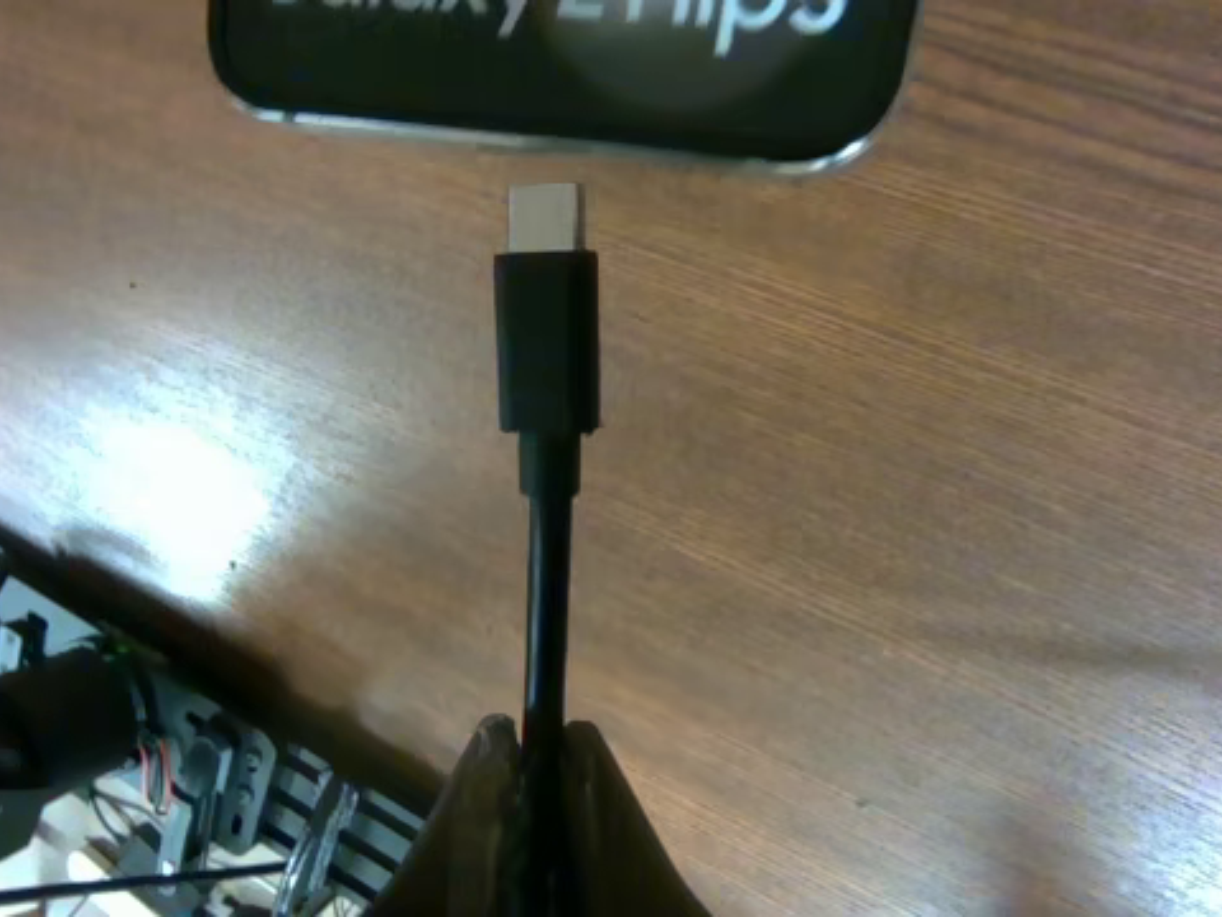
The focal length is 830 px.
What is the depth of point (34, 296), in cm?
43.8
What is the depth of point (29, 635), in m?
0.418
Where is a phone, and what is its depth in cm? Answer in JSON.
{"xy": [747, 80], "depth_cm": 7.3}
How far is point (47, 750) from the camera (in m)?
0.346
